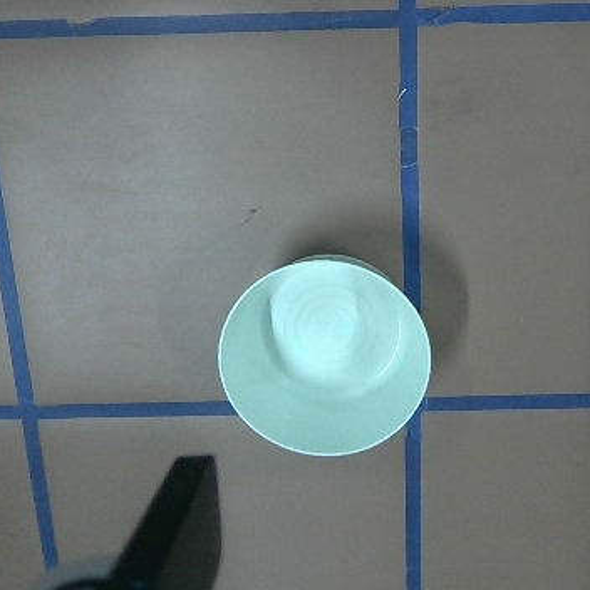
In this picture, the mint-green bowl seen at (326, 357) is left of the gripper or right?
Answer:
left
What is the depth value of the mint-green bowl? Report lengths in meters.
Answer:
0.48
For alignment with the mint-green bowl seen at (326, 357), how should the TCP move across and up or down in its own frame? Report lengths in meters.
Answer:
left: 0.05, down: 0.08
